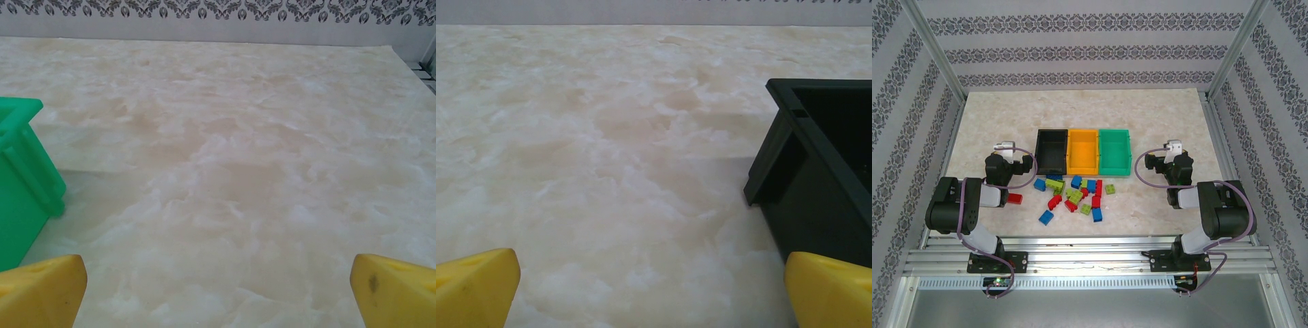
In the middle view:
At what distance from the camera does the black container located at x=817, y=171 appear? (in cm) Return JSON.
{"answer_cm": 12.7}
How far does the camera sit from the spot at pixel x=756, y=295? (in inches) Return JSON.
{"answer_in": 6.0}
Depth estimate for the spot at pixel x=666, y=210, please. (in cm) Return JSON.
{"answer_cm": 18.7}
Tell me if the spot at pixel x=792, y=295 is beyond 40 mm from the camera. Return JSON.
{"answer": true}
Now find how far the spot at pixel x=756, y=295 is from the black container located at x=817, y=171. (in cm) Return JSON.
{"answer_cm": 7.8}
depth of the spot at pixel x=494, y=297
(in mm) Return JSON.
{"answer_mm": 82}
